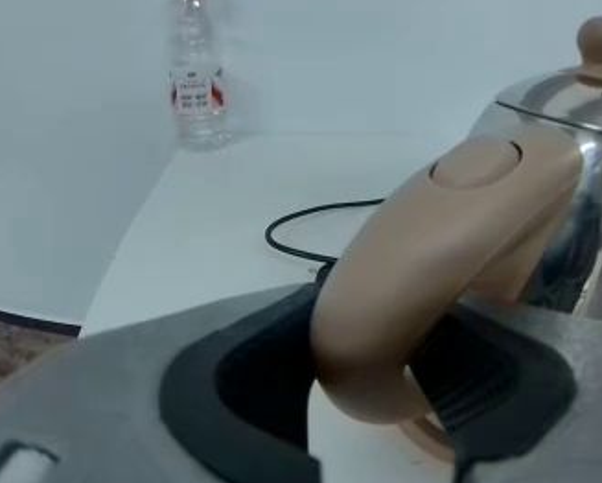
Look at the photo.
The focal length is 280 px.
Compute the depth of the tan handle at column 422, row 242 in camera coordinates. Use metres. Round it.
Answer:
0.08 m
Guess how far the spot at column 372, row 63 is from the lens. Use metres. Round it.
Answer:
0.47 m
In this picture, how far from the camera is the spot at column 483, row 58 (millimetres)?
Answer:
467 mm
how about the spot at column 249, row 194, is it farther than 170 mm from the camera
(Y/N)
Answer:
Y
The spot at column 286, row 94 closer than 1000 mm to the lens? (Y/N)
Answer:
Y
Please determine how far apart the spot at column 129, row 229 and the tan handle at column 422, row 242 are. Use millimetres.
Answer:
358 mm
